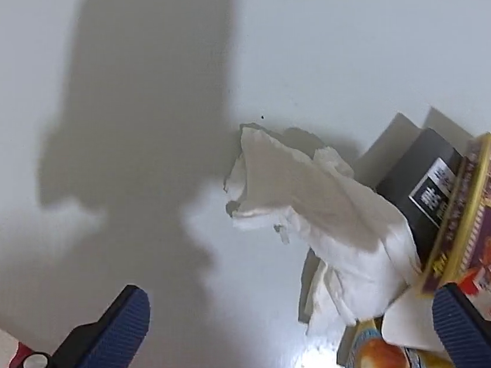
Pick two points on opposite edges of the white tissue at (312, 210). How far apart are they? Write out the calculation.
True size ~ 11.3 cm
Edges: (255, 128), (383, 312)
Size in pixels = sqrt((383 - 255)**2 + (312 - 128)**2) = 224 px
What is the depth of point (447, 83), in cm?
20.4
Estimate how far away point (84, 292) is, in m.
0.167
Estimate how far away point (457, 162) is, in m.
0.172
